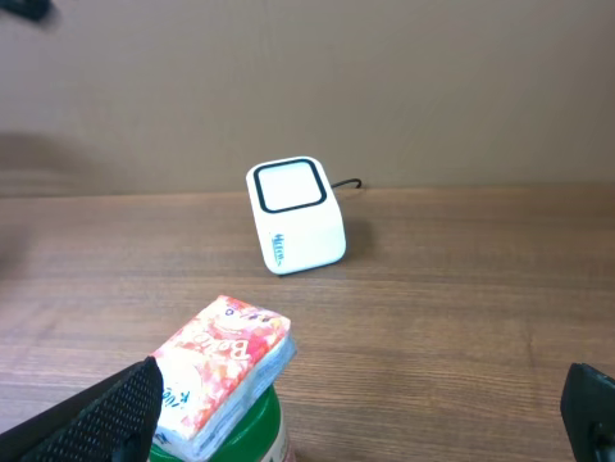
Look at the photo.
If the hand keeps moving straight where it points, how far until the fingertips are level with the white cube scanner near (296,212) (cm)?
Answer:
32.8 cm
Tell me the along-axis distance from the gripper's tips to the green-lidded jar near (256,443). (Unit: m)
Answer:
0.061 m
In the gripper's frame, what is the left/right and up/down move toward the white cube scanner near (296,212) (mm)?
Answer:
71 mm left, 92 mm down
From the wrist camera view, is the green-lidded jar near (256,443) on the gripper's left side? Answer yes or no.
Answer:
yes
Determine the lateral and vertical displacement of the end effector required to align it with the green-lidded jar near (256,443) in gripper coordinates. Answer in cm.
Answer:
4.9 cm left, 9.9 cm down
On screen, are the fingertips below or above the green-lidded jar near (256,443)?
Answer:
above
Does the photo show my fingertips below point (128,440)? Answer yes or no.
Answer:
no
